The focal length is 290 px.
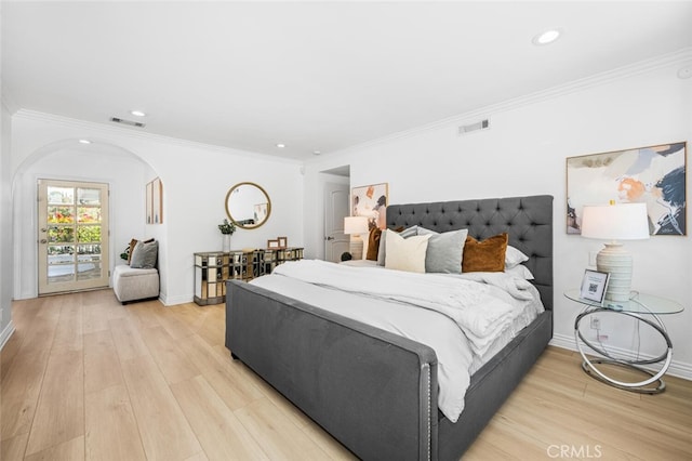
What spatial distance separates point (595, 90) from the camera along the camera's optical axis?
2.47m

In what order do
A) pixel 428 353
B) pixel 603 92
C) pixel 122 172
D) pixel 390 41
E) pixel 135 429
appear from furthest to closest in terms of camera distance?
pixel 122 172
pixel 603 92
pixel 390 41
pixel 135 429
pixel 428 353

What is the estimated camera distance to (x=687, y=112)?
211cm

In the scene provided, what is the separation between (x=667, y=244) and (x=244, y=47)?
3381 mm

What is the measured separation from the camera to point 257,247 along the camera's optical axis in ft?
16.8

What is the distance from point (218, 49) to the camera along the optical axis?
2064 mm

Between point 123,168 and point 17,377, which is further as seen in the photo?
point 123,168

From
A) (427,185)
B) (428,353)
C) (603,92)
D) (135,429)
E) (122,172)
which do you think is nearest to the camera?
(428,353)

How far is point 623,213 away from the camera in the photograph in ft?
6.44

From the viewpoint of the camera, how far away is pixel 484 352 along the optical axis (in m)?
1.52

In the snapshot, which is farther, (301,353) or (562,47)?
(562,47)

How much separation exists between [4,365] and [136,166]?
4154 mm

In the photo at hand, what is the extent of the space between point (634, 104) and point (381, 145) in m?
2.60

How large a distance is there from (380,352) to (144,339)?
2755 millimetres

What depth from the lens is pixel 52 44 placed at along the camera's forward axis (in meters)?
1.99

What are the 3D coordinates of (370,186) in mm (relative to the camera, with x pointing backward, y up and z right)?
(-4367, 650, 361)

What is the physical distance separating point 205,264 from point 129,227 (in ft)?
8.18

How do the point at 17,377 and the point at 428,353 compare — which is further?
the point at 17,377

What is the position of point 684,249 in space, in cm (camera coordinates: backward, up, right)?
(-212, -14, 244)

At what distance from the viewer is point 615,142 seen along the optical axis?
2.38 metres

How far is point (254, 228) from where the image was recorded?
16.6ft

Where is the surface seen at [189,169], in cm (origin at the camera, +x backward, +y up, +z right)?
(-435, 90, -231)

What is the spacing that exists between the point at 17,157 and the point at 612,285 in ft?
18.3
